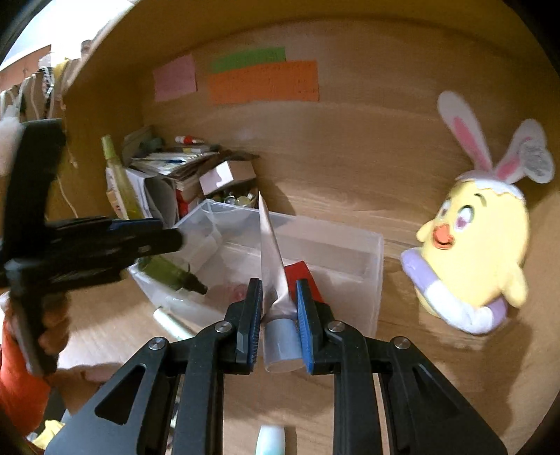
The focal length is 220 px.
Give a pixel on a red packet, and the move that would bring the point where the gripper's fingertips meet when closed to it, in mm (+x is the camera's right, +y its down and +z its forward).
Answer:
(300, 271), offset (29, 10, 128)

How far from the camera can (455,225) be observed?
6.45 inches

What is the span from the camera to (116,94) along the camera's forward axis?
0.339 meters

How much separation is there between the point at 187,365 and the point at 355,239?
0.229 meters

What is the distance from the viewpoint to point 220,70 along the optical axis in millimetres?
290

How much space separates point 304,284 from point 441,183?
0.895ft

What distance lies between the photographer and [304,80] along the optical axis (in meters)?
0.251

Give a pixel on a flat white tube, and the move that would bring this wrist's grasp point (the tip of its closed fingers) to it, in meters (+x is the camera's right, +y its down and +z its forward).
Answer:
(273,252), offset (-0.003, -0.024, 0.011)

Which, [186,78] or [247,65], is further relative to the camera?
[186,78]

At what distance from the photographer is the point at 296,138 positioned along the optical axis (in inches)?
12.33

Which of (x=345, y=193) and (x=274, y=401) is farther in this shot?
(x=345, y=193)

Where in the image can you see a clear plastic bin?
(370, 280)

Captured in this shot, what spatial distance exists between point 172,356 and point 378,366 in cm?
7.5

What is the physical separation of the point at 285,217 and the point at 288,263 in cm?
7.4

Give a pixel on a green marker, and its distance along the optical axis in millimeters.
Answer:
[172, 275], 215 millimeters

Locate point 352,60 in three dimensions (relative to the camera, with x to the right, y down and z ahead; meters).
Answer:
(0.100, -0.226, 0.203)

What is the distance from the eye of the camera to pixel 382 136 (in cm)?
25.0

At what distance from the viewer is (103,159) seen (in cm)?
37.7

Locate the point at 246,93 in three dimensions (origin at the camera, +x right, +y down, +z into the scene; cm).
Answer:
(-4.8, -22.8, 30.1)

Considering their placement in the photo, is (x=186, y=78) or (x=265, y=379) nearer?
(x=265, y=379)

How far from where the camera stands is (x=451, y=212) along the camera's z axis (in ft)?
0.575
